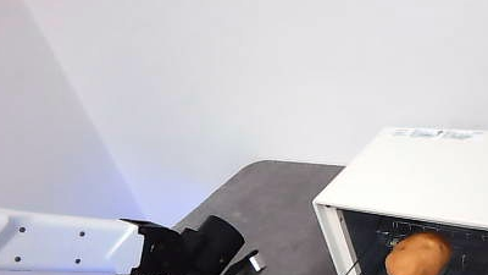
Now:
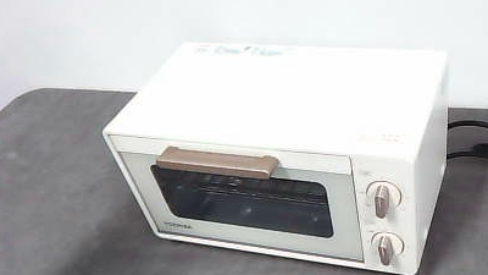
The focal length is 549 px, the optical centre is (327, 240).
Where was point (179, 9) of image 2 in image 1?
[383, 97]
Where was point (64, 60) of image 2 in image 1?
[284, 138]
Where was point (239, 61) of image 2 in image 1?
[431, 144]
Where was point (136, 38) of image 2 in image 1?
[343, 121]
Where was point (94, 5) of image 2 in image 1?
[313, 95]
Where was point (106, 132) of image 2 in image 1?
[315, 202]
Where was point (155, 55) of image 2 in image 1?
[358, 135]
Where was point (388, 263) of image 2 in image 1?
out of view
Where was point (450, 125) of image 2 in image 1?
out of view
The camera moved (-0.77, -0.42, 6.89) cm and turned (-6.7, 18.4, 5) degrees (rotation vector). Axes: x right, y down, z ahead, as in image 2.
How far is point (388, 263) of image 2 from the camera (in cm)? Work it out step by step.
Same point in image 1: out of view, so can't triangulate
Depth by eye ~ 63.2 cm
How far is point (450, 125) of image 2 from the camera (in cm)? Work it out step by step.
Same point in image 1: out of view, so can't triangulate
Depth by eye ~ 88.8 cm
